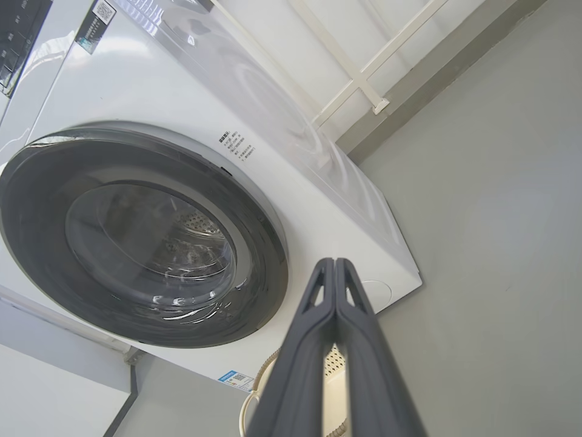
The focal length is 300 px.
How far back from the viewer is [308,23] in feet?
3.19

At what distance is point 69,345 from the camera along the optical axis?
1677 millimetres

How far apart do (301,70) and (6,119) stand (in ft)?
2.89

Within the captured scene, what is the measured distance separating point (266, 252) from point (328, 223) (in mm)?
112

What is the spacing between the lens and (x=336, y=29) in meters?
1.05

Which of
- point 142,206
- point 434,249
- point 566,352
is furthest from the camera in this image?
point 434,249

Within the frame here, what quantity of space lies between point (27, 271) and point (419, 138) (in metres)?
1.06

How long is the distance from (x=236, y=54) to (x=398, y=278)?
0.54 meters

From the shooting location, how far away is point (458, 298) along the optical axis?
0.52 meters

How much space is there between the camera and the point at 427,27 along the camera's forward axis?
3.521 ft

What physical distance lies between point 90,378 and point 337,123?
169.6 cm

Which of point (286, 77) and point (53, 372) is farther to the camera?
point (53, 372)

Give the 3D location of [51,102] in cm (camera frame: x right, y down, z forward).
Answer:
(-31.5, -15.3, 41.8)

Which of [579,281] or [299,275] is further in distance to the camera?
[299,275]

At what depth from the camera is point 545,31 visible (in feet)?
2.57

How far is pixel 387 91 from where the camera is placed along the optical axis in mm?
1188

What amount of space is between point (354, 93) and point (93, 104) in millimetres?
933

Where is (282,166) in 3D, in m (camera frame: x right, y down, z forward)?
(-0.011, -0.077, 0.449)

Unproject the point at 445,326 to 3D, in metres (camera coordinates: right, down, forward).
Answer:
(0.276, 0.193, 0.506)

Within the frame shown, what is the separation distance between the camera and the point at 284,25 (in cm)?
101.6

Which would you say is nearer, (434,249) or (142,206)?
(142,206)

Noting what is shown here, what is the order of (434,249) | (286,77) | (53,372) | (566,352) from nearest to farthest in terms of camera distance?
(566,352)
(434,249)
(286,77)
(53,372)

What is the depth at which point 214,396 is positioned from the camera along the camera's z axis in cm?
99.9
